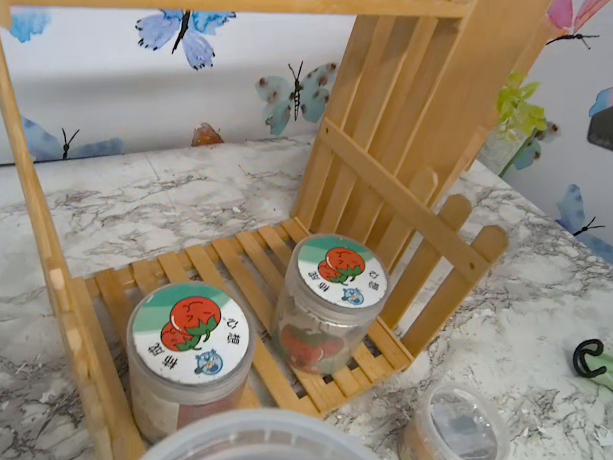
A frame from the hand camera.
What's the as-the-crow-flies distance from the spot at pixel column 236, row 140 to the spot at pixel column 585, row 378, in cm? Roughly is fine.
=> 54 centimeters
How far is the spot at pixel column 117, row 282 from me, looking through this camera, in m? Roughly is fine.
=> 0.37 meters
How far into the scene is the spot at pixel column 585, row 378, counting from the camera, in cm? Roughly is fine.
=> 46 centimeters
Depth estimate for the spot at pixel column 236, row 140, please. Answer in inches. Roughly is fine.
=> 26 inches
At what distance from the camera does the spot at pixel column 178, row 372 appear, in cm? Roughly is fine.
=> 23 centimeters
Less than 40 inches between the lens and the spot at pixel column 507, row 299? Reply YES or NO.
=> YES
